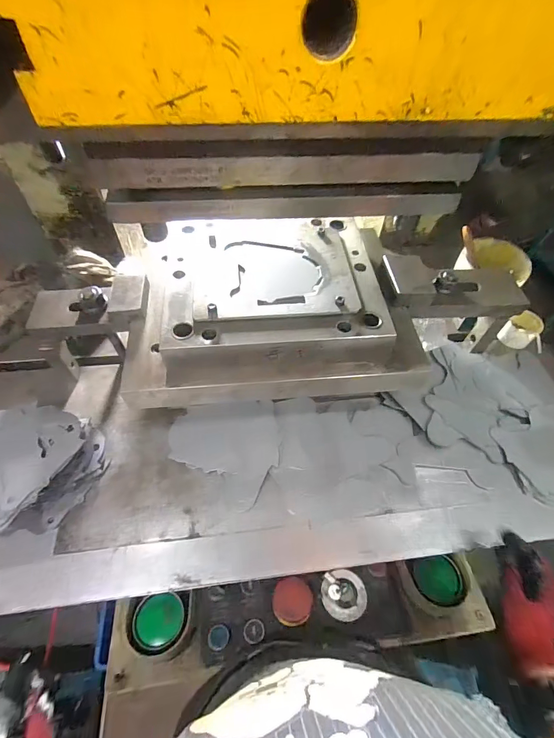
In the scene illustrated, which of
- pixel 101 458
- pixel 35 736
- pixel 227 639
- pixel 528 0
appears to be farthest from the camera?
pixel 101 458

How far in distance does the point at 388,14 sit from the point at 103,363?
0.719 metres

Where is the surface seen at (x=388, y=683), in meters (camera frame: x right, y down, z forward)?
(0.081, 0.228, 0.267)

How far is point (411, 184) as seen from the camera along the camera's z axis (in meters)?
0.343

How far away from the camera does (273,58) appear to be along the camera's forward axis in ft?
0.550

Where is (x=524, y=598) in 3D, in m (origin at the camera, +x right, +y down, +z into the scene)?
(0.291, 0.270, 0.435)

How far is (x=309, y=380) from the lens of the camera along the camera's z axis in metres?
0.540

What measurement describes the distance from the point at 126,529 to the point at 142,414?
18.3cm

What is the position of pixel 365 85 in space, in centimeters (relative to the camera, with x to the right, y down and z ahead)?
(4.3, -13.8, 18.0)

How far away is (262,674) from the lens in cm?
35.1

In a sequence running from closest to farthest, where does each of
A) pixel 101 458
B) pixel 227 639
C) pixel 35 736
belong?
pixel 35 736 < pixel 227 639 < pixel 101 458

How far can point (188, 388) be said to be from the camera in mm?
514

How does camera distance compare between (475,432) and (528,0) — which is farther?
(475,432)

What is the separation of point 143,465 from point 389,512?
1.284 feet

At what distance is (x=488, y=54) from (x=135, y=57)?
0.537 ft

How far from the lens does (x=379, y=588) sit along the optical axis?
575 millimetres

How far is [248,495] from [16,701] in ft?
1.099

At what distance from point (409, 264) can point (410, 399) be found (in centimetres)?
23.3

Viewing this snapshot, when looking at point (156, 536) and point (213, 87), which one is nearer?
point (213, 87)

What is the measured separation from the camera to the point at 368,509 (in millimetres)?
563

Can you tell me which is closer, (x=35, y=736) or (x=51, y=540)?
(x=35, y=736)

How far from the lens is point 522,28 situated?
169 millimetres

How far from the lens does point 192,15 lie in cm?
15.3
